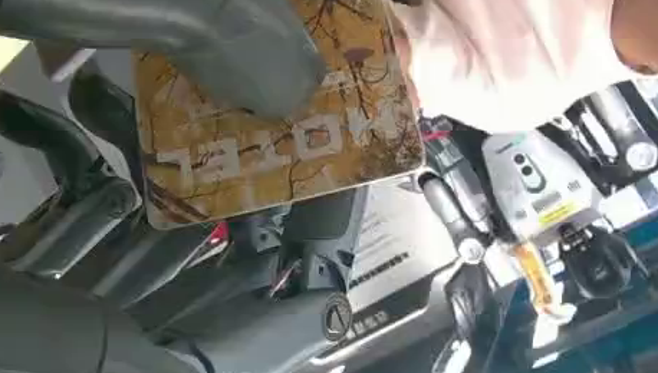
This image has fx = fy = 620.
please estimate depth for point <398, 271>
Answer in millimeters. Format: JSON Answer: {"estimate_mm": 5462}
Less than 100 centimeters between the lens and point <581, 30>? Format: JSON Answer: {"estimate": true}
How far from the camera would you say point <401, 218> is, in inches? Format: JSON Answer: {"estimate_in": 214.8}
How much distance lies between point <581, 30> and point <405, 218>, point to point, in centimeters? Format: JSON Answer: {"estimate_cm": 481.3}
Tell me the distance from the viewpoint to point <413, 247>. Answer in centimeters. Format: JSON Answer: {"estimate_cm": 542.8}
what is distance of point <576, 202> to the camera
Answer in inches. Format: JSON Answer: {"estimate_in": 66.2}
